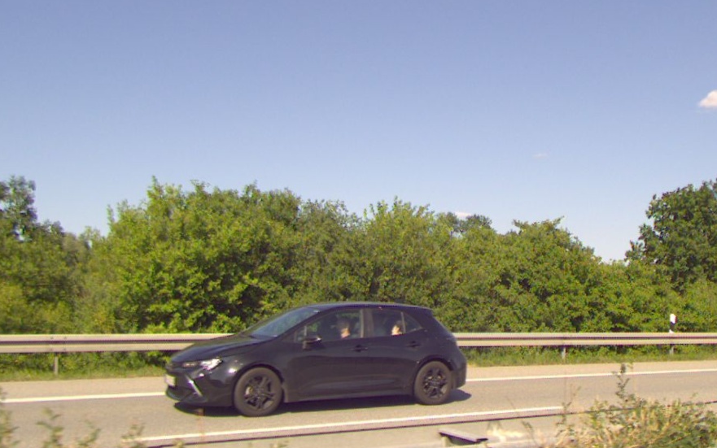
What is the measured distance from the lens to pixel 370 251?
70.4ft

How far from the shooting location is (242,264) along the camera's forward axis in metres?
20.4

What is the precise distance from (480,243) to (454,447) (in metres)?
20.5

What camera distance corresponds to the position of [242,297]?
20.8m

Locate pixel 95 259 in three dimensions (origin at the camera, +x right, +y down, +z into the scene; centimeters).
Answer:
(-691, 94, 2169)

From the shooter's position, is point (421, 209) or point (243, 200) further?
point (421, 209)

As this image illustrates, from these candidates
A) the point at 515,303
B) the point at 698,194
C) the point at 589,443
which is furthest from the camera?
the point at 698,194

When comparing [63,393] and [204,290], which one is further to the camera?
[204,290]

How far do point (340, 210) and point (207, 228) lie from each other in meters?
3.77

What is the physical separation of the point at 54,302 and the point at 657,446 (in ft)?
53.9

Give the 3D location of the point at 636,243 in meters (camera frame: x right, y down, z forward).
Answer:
(17.10, 1.16, 48.13)

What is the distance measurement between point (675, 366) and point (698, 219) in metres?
30.6

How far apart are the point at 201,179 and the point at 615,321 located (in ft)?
43.9

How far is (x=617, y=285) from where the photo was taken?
24.8 meters

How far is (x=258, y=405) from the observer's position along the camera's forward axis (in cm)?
1079

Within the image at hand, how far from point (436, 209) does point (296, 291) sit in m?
5.78

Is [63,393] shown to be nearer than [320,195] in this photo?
Yes

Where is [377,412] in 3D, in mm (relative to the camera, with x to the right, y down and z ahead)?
(247, 2314, 10084)

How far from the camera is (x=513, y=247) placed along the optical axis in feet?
84.3

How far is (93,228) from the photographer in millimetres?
22568

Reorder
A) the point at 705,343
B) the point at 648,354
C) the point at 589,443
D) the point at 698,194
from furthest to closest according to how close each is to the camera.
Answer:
the point at 698,194
the point at 705,343
the point at 648,354
the point at 589,443

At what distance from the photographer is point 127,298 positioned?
18.5 meters

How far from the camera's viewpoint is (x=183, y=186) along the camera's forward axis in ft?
72.1
